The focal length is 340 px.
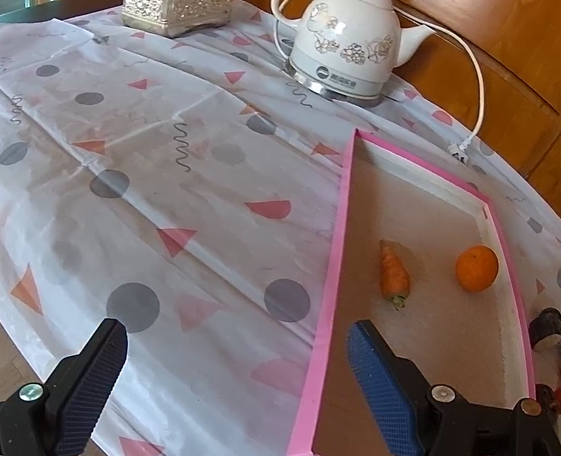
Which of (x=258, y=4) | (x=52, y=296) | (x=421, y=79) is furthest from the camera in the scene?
(x=258, y=4)

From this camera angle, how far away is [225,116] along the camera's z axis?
323 millimetres

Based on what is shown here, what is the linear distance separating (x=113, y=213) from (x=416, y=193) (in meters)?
0.29

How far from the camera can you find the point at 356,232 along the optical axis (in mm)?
265

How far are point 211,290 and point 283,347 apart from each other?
5.3cm

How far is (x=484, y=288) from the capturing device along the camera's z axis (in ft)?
0.81

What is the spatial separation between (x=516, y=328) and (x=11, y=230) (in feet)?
1.32

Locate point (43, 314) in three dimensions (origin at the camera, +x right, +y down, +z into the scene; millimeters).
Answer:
(-141, 53, 162)

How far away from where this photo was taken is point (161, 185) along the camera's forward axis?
9.33 inches

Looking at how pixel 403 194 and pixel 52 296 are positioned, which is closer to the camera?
pixel 52 296

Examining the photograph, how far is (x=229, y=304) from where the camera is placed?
7.55 inches

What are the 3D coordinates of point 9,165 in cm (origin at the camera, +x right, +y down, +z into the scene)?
(-21.2, -5.1, 20.2)

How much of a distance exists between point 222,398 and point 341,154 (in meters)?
0.26

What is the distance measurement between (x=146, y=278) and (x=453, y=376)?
0.719ft

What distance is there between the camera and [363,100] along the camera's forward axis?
446mm

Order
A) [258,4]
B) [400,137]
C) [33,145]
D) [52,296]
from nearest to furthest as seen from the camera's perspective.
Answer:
[52,296], [33,145], [400,137], [258,4]

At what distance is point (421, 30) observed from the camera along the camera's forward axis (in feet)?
1.27

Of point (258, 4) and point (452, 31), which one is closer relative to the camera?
point (452, 31)

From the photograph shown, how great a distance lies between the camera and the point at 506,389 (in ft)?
0.68

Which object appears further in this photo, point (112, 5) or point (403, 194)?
point (112, 5)

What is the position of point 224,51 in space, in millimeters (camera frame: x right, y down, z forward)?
(-75, -261, 446)

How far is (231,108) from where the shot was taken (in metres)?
0.33

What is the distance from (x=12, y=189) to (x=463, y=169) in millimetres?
462
